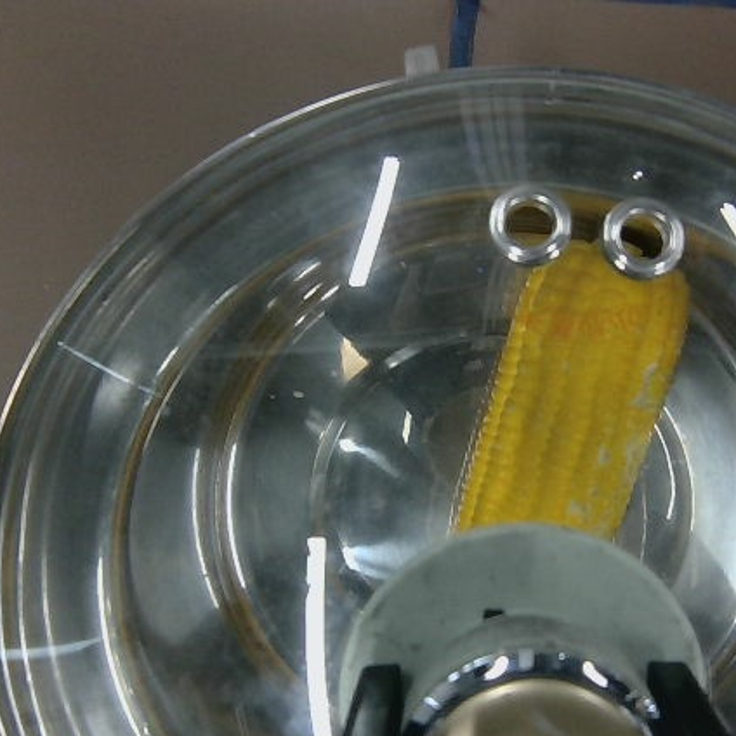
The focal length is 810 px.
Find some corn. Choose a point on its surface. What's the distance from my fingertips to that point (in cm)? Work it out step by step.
Where the fingertips would meet: pixel (522, 707), depth ≈ 16.0 cm
Corn: pixel (596, 337), depth ≈ 22.4 cm
Ahead = object depth - fingertip depth = 22.4 - 16.0 = 6.4 cm
Right of the fingertips ≈ 2.5 cm
Down from the fingertips ≈ -8.0 cm
Total distance = √(ahead² + right² + down²) = √(6.4² + 2.5² + (-8.0)²) = 10.5 cm
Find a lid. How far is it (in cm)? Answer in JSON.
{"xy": [242, 420], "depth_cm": 24.3}
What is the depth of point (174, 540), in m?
0.227
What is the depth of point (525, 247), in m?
0.212
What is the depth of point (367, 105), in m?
0.182
